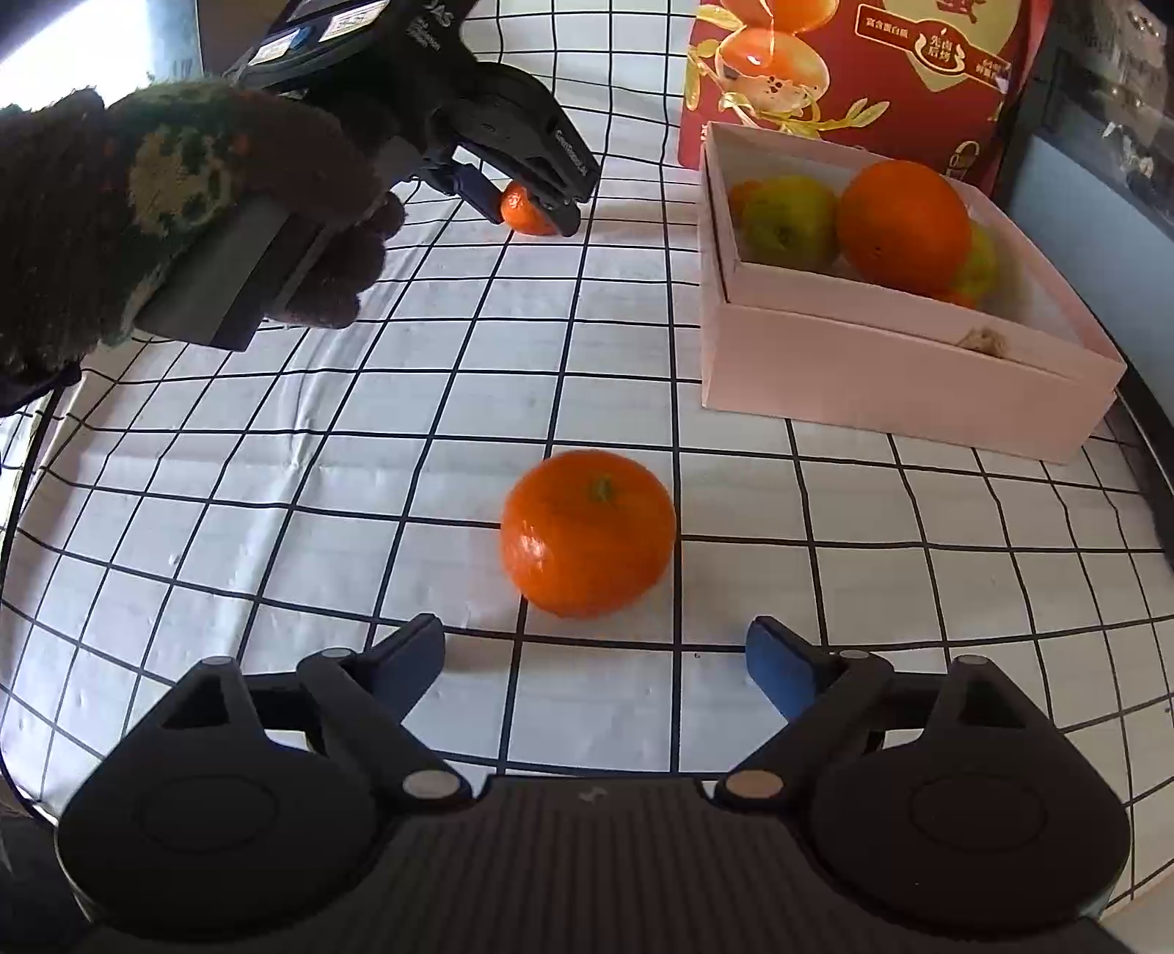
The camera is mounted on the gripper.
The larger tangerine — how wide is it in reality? 4.8 centimetres
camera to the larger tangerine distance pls 13.9 centimetres
